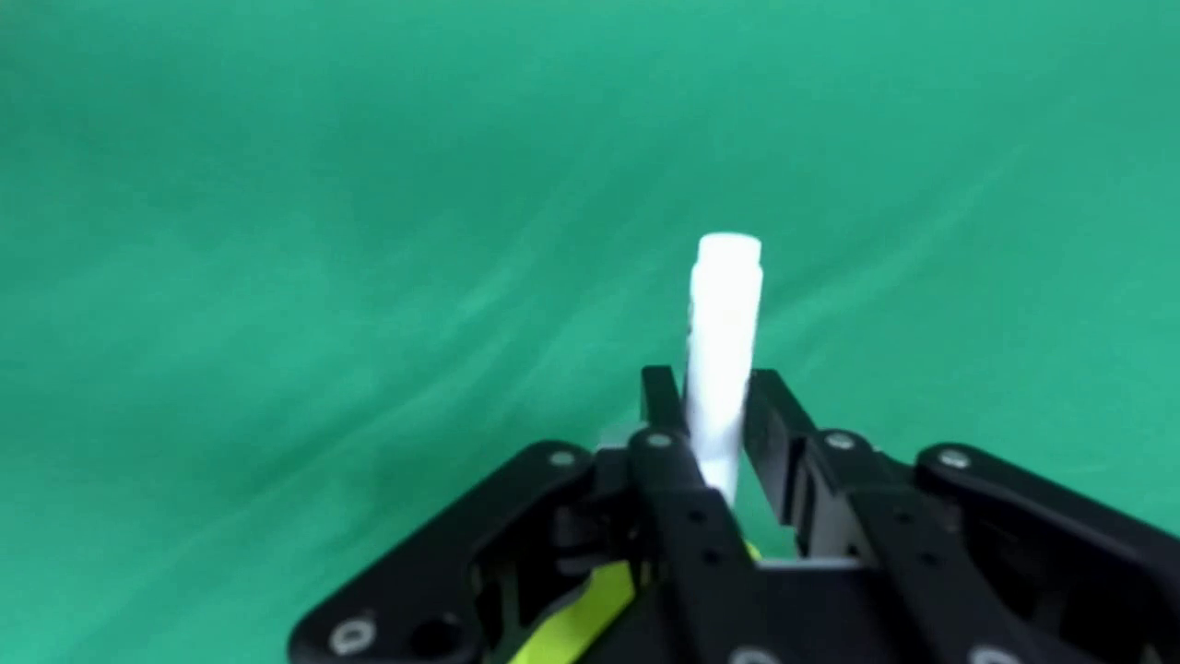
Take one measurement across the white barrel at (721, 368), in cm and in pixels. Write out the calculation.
True size ≈ 1.4 cm
Endpoints: (688, 365), (750, 371)
Size in pixels = sqrt((750 - 688)^2 + (371 - 365)^2) = 62 px
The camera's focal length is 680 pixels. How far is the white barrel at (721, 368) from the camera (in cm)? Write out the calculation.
Depth = focal length * true size / size in pixels = 680 * 1.4 / 62 = 15.4 cm
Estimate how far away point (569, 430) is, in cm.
28.4
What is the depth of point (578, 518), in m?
0.12
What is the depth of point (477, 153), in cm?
32.2
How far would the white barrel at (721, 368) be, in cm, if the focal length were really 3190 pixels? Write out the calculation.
Depth = focal length * true size / size in pixels = 3190 * 1.4 / 62 = 72.0 cm
